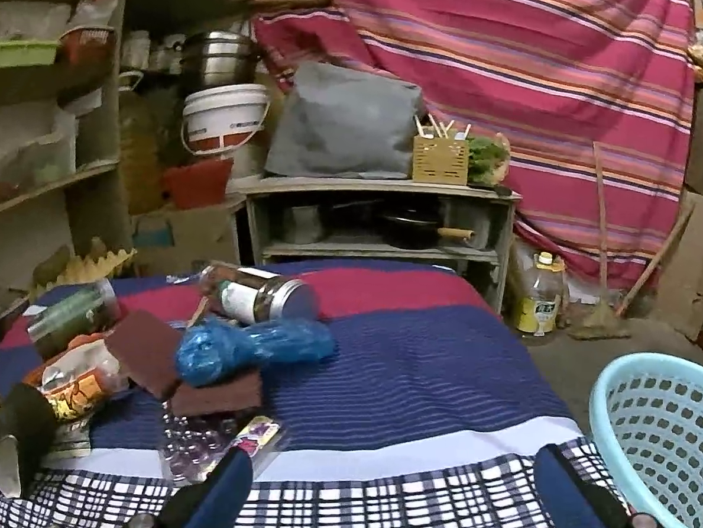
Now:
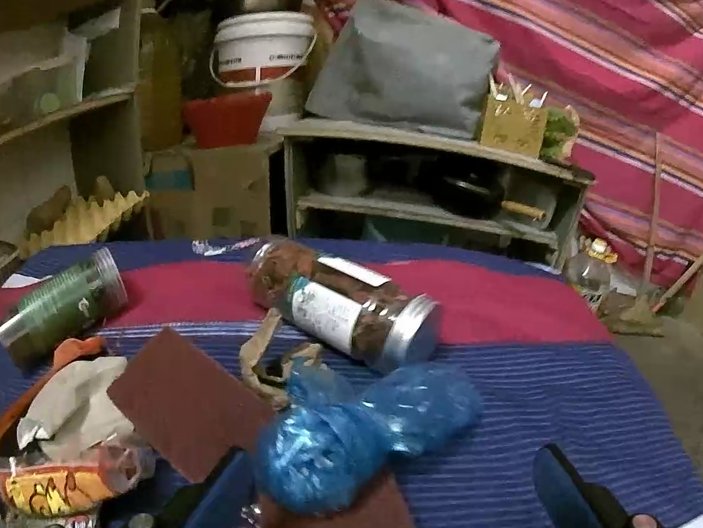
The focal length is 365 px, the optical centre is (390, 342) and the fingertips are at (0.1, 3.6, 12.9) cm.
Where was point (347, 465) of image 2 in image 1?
[216, 351]
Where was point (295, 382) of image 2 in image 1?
[203, 322]
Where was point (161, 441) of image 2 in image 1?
[132, 366]
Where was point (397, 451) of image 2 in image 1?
[257, 355]
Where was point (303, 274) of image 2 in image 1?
[228, 280]
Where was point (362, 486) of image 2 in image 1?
[229, 369]
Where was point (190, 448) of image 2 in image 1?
[149, 371]
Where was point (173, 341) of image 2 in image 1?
[143, 314]
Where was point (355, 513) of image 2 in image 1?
[224, 386]
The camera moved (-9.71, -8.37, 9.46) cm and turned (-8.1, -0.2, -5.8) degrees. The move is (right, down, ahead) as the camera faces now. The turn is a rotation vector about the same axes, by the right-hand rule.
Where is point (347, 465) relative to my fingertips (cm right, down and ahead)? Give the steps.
In image 1: (216, 351)
Lens distortion: large, but it mostly cancels out here
With the camera's turn undone = (216, 351) rotated by (8.1, 0.2, 5.8) degrees = (218, 282)
Shift in y = 282 - 465 = -183 px
Pixels from centre = 282 - 342 = -60 px
Depth = (focal length * move down - pixels from centre * move ahead) / shift = (365 * (-8.37) - (-60) * 9.46) / (-183) = (-3055.05 - (-567.6)) / (-183) = -2487.45 / (-183) = 13.6 cm
Right of the camera: about -1.7 cm
Down from the camera: about 4.8 cm
From the fingertips = (right, down, depth) - fingertips = (-1.7, 4.8, 13.6) - (0.1, 3.6, 12.9) = (-1.8, 1.2, 0.7) cm
Would closing now pinch that exact spot? maybe
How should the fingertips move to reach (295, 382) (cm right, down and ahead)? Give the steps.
In image 1: (203, 322)
Lens distortion: large, but it mostly cancels out here
With the camera's turn undone = (203, 322) rotated by (8.1, 0.2, 5.8) degrees = (206, 250)
Shift in y = 250 - 382 = -132 px
Pixels from centre = 250 - 342 = -92 px
Depth = (focal length * move down - pixels from centre * move ahead) / shift = (365 * (-8.37) - (-92) * 9.46) / (-132) = (-3055.05 - (-870.32)) / (-132) = -2184.73 / (-132) = 16.6 cm
Right of the camera = (x - centre x) * depth / focal length = (295 - 390) * 16.6 / 365 = -4.3 cm
Down from the camera = (y - centre y) * depth / focal length = (382 - 342) * 16.6 / 365 = 1.8 cm
From the fingertips = (right, down, depth) - fingertips = (-4.3, 1.8, 16.6) - (0.1, 3.6, 12.9) = (-4.4, -1.8, 3.7) cm
Would closing now pinch that exact spot? no
